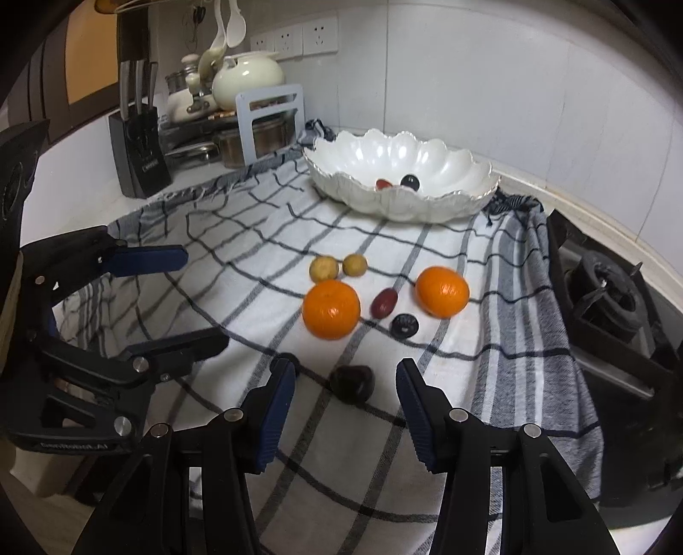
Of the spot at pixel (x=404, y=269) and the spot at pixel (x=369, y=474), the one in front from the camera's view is the spot at pixel (x=369, y=474).
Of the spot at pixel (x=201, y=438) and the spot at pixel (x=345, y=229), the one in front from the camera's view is the spot at pixel (x=201, y=438).
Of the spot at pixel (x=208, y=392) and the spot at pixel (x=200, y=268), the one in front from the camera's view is the spot at pixel (x=208, y=392).
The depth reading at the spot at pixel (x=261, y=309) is 222 millimeters.
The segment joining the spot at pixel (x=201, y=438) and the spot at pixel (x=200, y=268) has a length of 235 millimeters.
